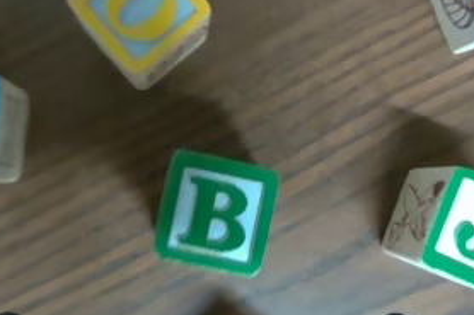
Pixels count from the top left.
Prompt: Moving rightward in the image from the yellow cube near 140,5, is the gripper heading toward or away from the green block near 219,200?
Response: Toward

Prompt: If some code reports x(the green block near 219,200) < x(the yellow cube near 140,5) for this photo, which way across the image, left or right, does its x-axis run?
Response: Left

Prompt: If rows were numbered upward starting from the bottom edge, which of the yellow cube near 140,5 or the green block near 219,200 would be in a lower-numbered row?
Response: The green block

